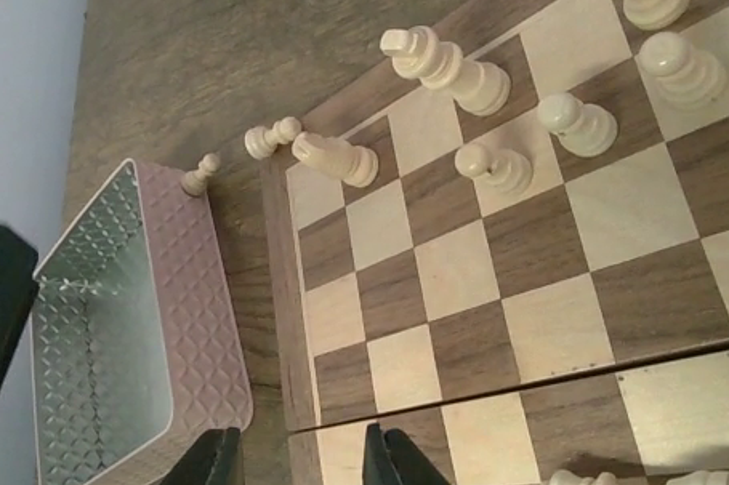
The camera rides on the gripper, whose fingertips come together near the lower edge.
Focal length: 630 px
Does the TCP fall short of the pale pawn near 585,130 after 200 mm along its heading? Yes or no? No.
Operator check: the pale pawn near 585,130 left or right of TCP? Right.
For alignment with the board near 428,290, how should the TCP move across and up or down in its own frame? 47 mm to the right and 42 mm down.
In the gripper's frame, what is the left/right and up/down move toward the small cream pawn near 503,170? 66 mm to the right and 7 mm up.
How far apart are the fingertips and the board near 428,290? Roughly 146 mm.
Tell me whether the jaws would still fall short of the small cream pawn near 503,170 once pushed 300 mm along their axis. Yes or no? No.
